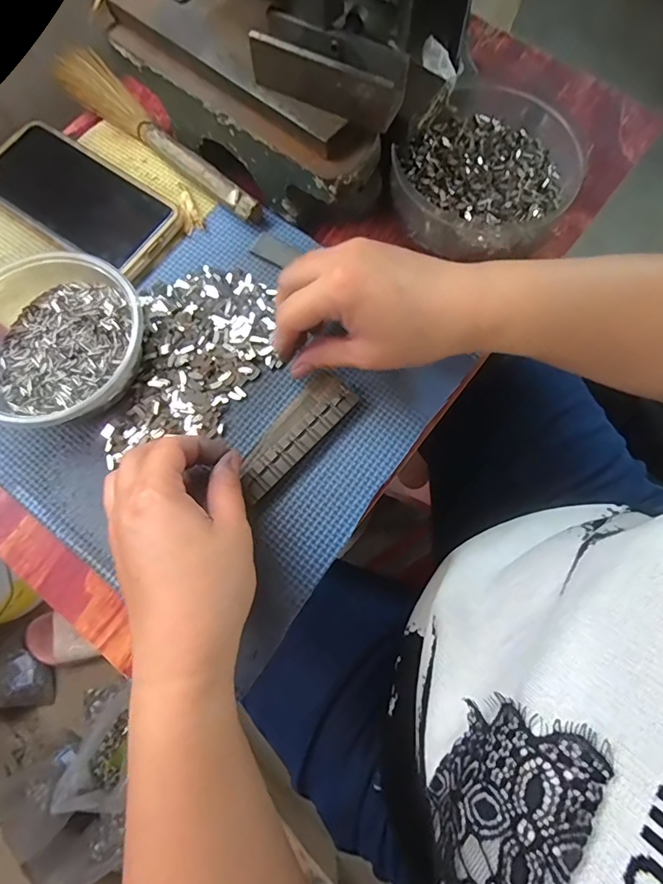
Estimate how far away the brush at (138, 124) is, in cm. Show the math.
Opposite edges: (66, 51), (250, 222)
True span across the view ≈ 19.8 cm
Apparent span = √((250 - 66)² + (222 - 51)²) = 251 px
Focal length ≈ 460 px
Distance from the camera = focal length × true span / apparent span = 460 × 19.8 / 251 = 36.3 cm
